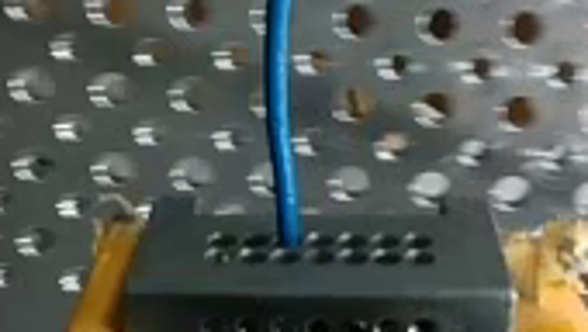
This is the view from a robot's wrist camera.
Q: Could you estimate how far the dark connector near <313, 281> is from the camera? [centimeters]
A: around 11.4 cm
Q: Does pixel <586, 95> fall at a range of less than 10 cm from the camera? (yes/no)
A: no
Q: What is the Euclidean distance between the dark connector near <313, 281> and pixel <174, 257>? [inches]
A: around 0.7 in
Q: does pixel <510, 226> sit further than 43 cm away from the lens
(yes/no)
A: no
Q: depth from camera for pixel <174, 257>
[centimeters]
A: around 11.9 cm
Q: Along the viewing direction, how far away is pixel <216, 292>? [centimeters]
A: around 11.3 cm
